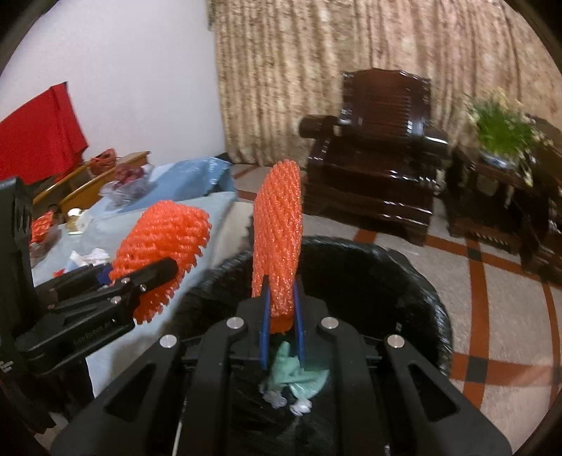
The black-lined bin at <414, 280> sits 24.0 centimetres from the camera.
The scene depth at the dark armchair at <379, 147> is 138.1 centimetres.
Seen from the camera, the surface at <337, 60> lies at a depth of 134.9 centimetres.
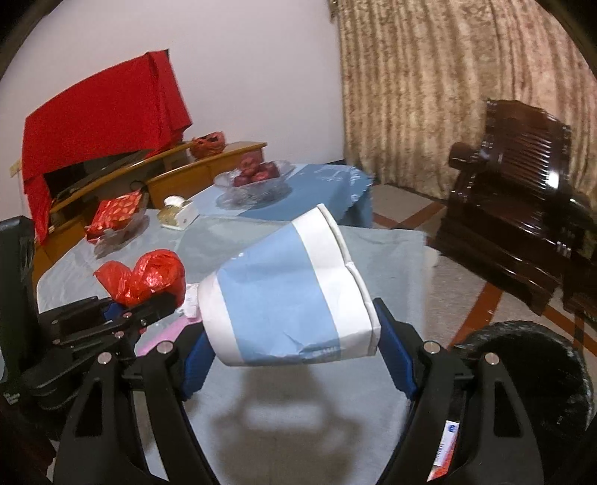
The red bag at <146, 278> sits 14.6 centimetres from the camera.
The scene depth at the blue-and-white paper cup at <287, 295> is 8.9 centimetres.
Seen from the camera, the surface at <354, 338> lies at a depth of 8.6 centimetres.
